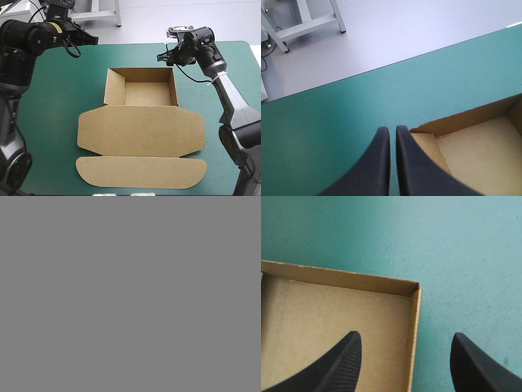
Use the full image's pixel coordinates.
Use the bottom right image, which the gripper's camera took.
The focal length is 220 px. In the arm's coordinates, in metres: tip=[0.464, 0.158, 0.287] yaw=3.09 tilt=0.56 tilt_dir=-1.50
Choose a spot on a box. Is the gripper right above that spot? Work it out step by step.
Box: at (327, 308)
Spot straight below the gripper: (412, 339)
Gap right in the image ~ -0.124 m
Gap up in the image ~ 0.039 m
Image right, in the arm's axes = (cos(yaw), sin(yaw)) = (cos(3.09), sin(3.09)) = (-0.999, 0.052)
Image up, in the arm's axes = (-sin(yaw), cos(yaw)) = (-0.052, -0.999)
Move = gap right * image right + gap up * image up = -0.124 * (-0.999, 0.052) + 0.039 * (-0.052, -0.999) = (0.122, -0.045) m
Target = tip + move = (0.464, 0.158) + (0.122, -0.045) = (0.586, 0.113) m
Distance to move = sqrt(0.122**2 + (-0.045)**2) = 0.130 m
Lined up (within 0.02 m)? 0.130 >= 0.02, so no
